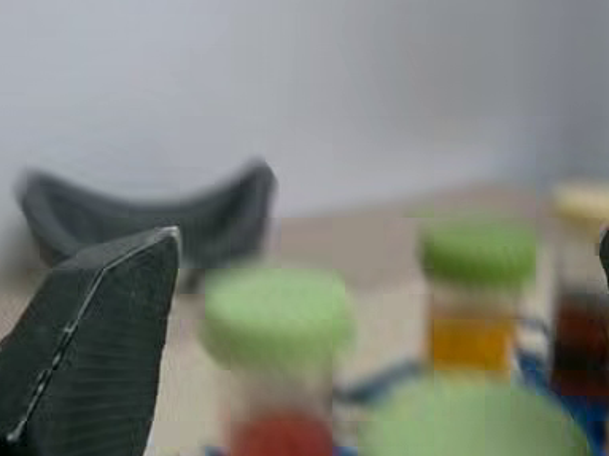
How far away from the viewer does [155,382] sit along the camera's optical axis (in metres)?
0.091

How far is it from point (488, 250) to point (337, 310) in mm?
55

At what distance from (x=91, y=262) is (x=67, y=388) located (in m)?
0.018

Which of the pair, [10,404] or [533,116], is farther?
[533,116]

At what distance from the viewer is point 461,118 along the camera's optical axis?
755mm

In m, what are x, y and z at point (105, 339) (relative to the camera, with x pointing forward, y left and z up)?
(0.072, 0.022, -0.012)

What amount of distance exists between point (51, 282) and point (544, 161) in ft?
2.747

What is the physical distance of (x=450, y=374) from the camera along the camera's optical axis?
0.614 ft

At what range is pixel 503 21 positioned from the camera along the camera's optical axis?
29.51 inches

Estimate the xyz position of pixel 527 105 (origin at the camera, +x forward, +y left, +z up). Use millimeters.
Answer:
(793, -286, 158)

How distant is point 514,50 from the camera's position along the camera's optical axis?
2.513ft

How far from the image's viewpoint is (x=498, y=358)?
0.593ft

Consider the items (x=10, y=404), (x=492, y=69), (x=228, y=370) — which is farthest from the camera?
(x=492, y=69)

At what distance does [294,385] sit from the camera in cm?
13.7

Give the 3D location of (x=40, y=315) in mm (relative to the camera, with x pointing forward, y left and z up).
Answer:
(68, 28, -9)

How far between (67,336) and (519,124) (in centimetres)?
80.2

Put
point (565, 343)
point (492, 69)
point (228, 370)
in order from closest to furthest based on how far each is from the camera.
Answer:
point (228, 370) → point (565, 343) → point (492, 69)

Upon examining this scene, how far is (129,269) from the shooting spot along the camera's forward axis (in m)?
0.081

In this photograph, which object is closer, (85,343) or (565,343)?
(85,343)

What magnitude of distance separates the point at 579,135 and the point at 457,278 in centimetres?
76.6

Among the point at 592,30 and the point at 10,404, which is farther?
the point at 592,30

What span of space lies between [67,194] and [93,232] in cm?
3.4

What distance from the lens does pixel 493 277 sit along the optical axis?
17.2 cm
